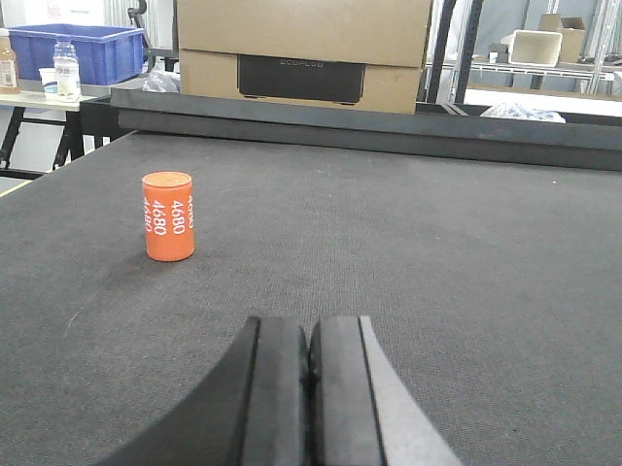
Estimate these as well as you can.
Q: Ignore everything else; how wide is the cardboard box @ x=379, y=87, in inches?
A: 3.2 inches.
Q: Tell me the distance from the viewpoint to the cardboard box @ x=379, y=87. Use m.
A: 0.916 metres.
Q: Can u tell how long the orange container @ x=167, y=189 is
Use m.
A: 0.087 metres.
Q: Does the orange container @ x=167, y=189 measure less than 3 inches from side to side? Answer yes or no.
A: Yes.
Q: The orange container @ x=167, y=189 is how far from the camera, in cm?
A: 44.1 centimetres.
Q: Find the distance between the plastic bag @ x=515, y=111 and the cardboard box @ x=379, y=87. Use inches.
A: 35.0 inches.
